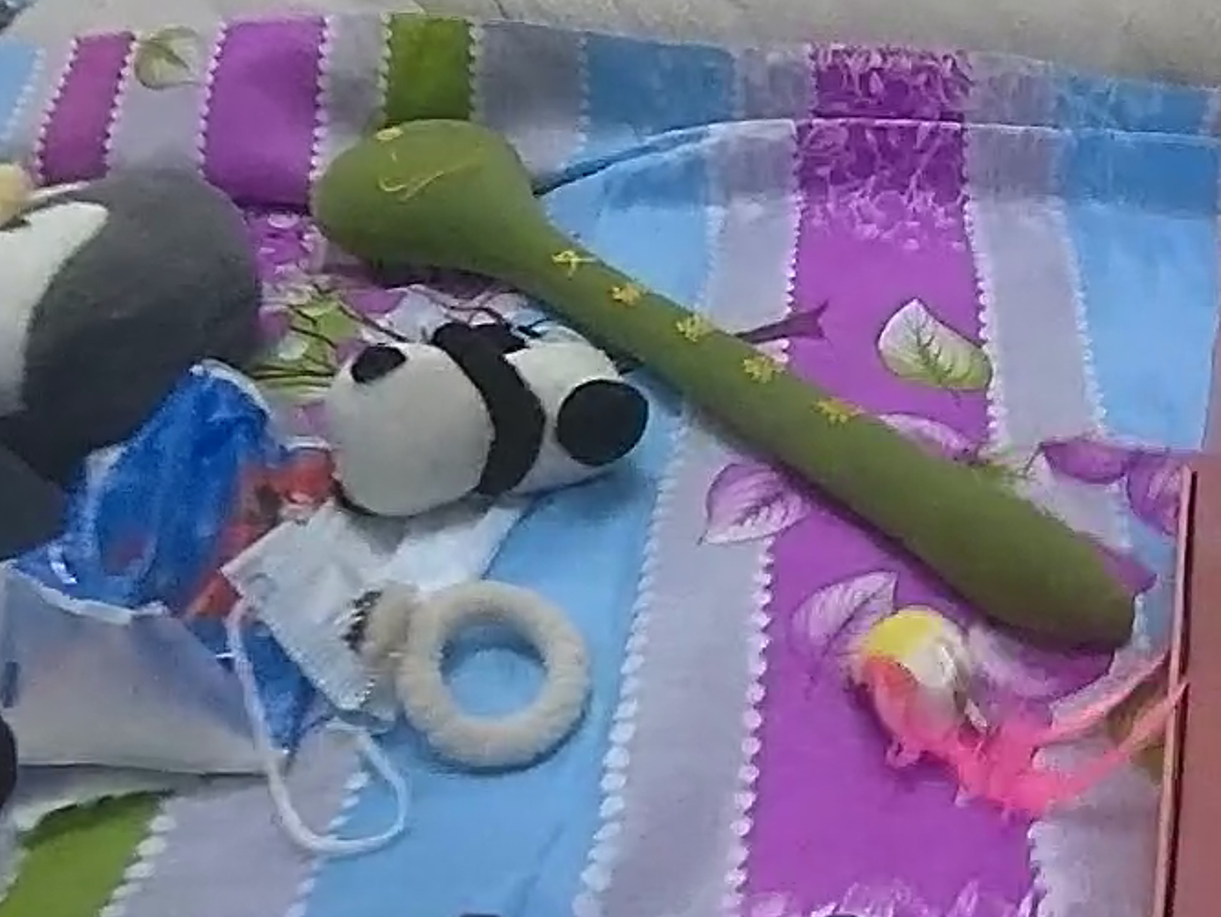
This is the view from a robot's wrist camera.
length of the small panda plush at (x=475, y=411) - 101 millimeters.
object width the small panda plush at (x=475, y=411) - 61 millimeters.
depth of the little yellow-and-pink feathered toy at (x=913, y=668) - 369 millimeters.
